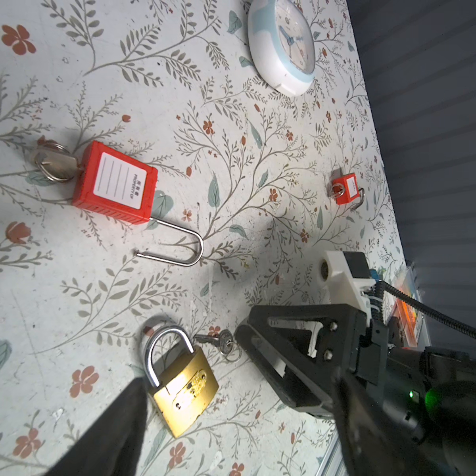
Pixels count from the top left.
Would lining up on the small key mean heading right? -> nope
Relative to the gripper, is the red lock located at x=115, y=189 on the left? -> yep
What's the lateral misalignment of the brass padlock relative to the jaws (cm)? Roughly is fine. Count right as positive. -> -4
Along the gripper's forward direction, how far do the fingertips have left to the brass padlock (cm)? Roughly is fine. -> 7
For this image, determine the depth of the red lock located at x=115, y=189. (Unit: cm) Roughly is fine. -> 18
